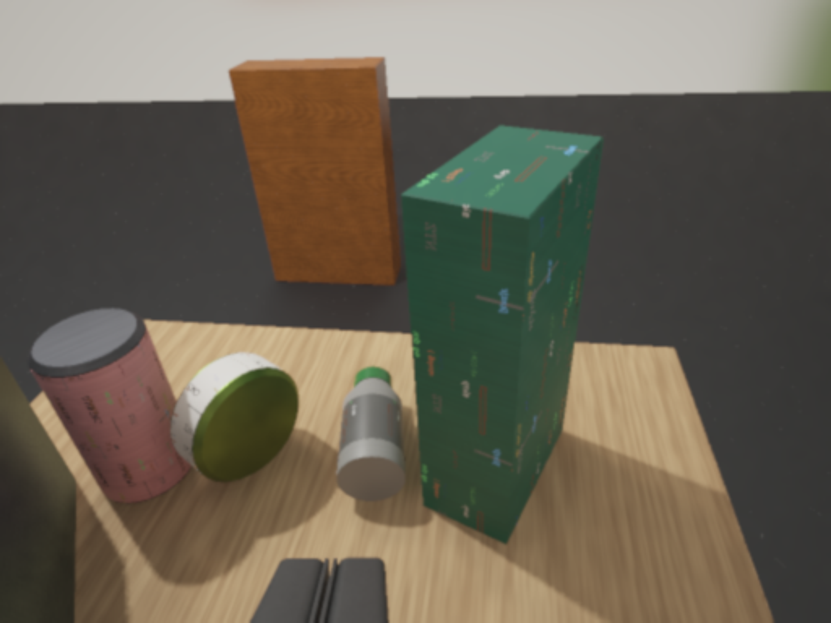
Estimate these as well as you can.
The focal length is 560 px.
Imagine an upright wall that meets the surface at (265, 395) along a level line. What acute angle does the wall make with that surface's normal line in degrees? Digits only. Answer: 90
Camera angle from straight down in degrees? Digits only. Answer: 55
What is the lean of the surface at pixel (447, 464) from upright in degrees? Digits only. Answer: 0
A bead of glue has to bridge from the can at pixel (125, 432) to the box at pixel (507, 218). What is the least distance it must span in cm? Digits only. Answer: 17
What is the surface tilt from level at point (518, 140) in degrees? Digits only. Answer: 0
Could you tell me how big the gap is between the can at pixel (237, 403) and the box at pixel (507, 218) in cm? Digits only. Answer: 11
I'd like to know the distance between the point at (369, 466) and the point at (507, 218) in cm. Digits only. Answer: 20
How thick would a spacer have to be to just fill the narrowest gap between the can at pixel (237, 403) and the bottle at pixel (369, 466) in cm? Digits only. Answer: 3
